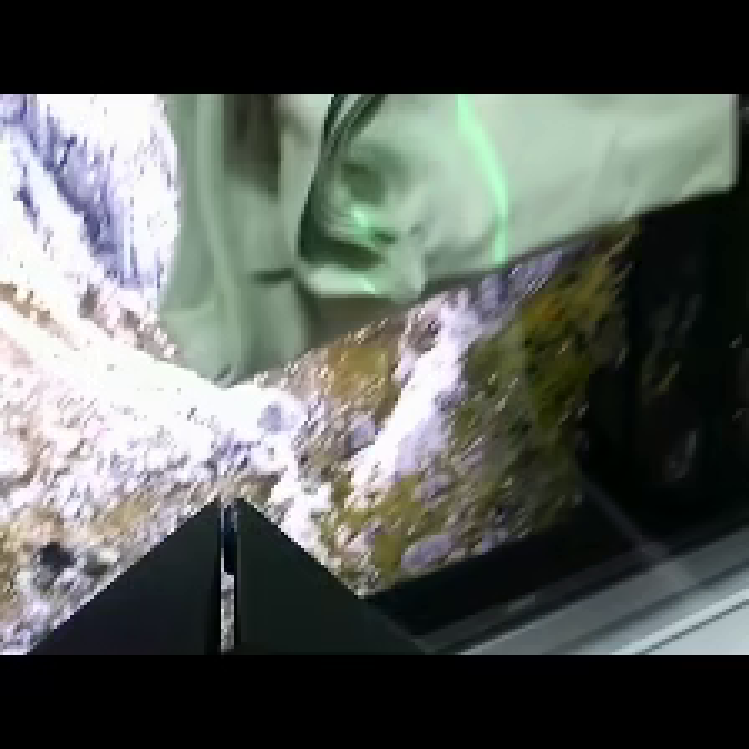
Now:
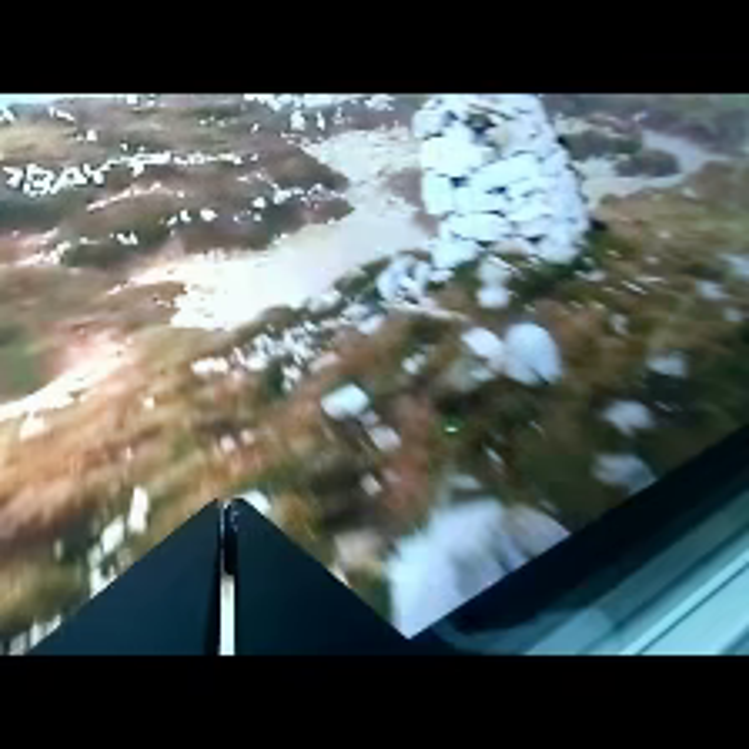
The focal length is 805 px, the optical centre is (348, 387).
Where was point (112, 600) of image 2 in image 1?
on the gripper
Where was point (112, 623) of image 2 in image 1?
on the gripper
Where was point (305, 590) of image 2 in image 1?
on the gripper
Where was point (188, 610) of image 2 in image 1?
on the gripper
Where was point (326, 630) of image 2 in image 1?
on the gripper
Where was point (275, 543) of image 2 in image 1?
on the gripper
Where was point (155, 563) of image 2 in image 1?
on the gripper
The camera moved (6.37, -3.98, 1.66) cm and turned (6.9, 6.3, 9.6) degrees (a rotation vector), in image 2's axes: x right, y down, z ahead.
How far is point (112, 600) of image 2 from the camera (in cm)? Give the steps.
Match in image 1: it moves with the camera, so can't triangulate
Estimated depth ~ 11.1 cm
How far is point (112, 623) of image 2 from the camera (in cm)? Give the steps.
Match in image 1: it moves with the camera, so can't triangulate
Estimated depth ~ 10.6 cm
